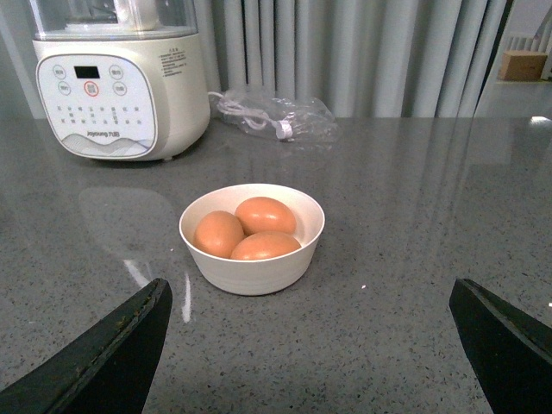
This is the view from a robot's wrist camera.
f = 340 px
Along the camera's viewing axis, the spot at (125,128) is 44 centimeters out.
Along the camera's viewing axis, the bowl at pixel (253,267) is 24 centimeters out.
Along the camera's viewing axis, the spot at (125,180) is 46 centimeters out.
